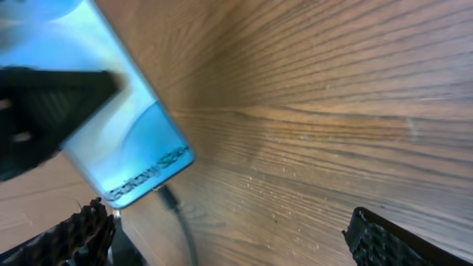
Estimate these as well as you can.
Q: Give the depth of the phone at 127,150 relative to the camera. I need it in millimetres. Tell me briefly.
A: Depth: 177 mm.
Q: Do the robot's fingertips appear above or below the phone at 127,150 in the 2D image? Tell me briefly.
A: The robot's fingertips appear below the phone at 127,150 in the 2D image.
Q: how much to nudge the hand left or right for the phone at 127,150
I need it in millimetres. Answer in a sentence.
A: It comes to 79 mm to the left.
